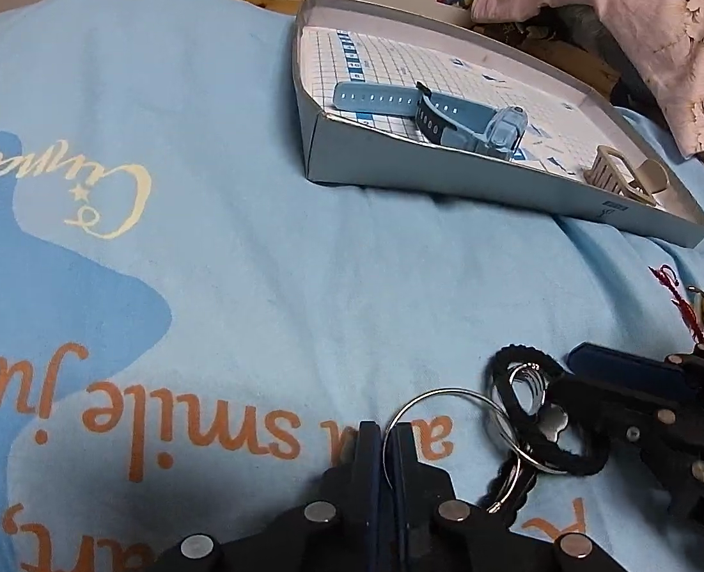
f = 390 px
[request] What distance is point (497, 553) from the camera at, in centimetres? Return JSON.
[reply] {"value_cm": 5.6}
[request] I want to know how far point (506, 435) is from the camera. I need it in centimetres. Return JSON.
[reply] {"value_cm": 11.3}
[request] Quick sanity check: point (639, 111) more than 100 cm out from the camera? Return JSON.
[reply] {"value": false}
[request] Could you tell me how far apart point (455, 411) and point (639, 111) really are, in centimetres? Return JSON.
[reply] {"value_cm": 65.6}
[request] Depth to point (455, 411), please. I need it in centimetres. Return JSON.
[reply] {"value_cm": 11.8}
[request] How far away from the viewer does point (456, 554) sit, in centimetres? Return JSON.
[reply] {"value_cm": 6.2}
